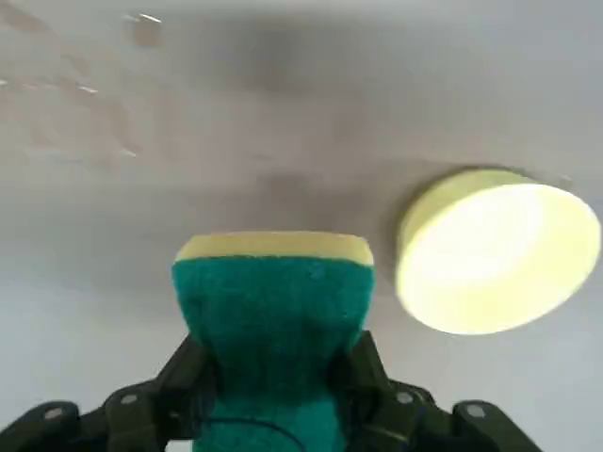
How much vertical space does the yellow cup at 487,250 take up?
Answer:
1.8 in
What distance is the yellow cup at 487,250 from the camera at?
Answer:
10.2 in
